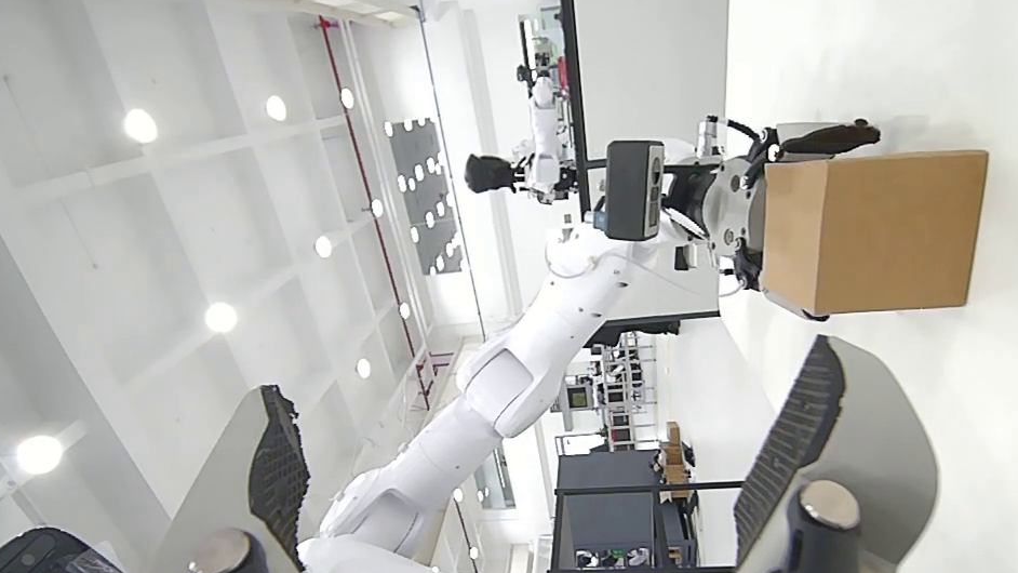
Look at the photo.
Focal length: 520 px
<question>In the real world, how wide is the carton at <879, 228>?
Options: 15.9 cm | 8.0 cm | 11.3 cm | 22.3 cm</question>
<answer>11.3 cm</answer>
